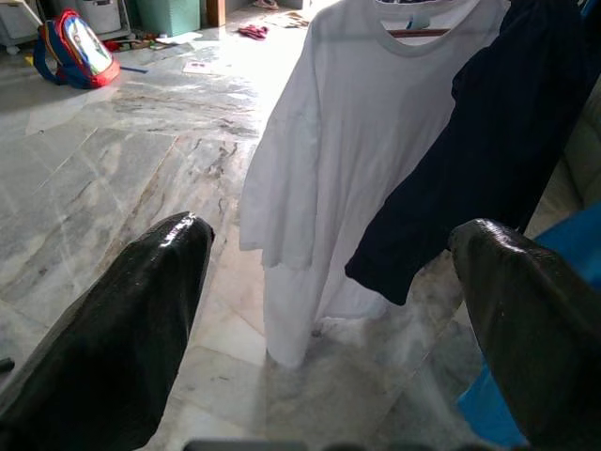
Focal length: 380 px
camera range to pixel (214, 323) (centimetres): 94
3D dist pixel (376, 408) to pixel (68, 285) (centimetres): 81
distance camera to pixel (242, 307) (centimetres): 98
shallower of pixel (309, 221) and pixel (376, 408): pixel (309, 221)
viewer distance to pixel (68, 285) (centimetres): 98
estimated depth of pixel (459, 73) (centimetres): 44
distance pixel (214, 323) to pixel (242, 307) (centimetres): 8
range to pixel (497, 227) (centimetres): 9
